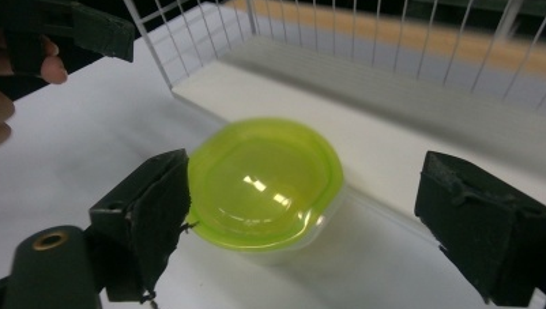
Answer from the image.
Question: How far away from the viewer does the lid at [260, 184] sit? Answer in cm. Just the number.
Answer: 19.8

Question: Estimate how far from the lens the spot at [492, 271] is. Answer in cm. Just the number.
Answer: 6.5

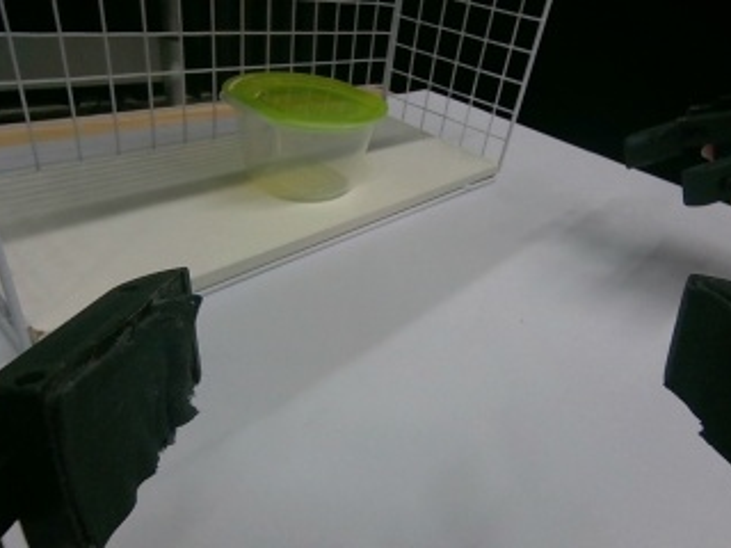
Question: How far away from the viewer does the green lid at [307, 101] sit? Answer in cm. Just the number.
Answer: 35.8

Question: Estimate how far from the lens the spot at [469, 409] is. Answer in cm. Just the number.
Answer: 22.8

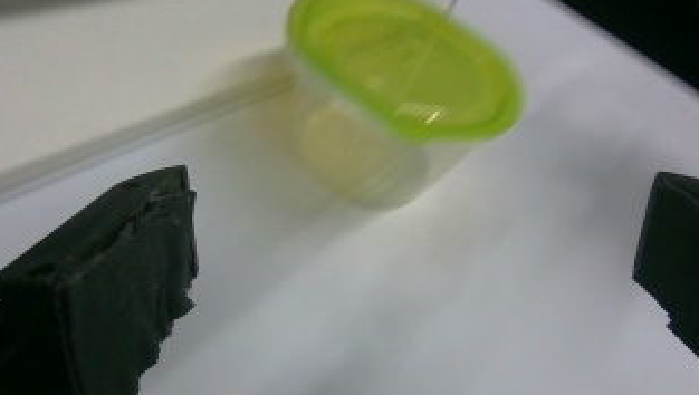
Question: How far away from the viewer does the spot at [146, 1] sit? Answer in cm. Just the number.
Answer: 24.5

Question: Estimate how far from the lens the spot at [436, 94] is. Answer in cm. Just the number.
Answer: 21.2

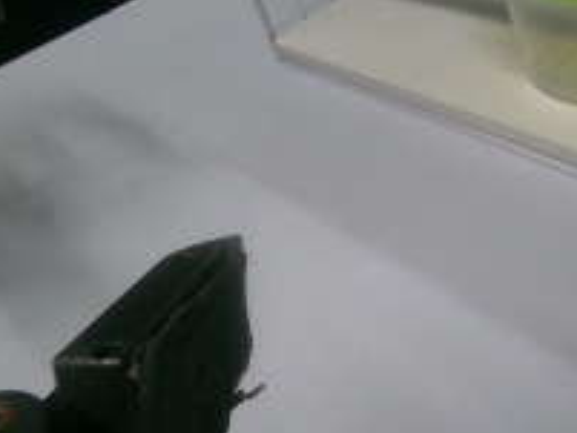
Question: How far away from the viewer does the spot at [35, 170] sit? Answer in cm. Just the number.
Answer: 40.3

Question: Estimate how far from the lens the spot at [156, 1] is. Answer in cm. Just the number.
Answer: 54.8

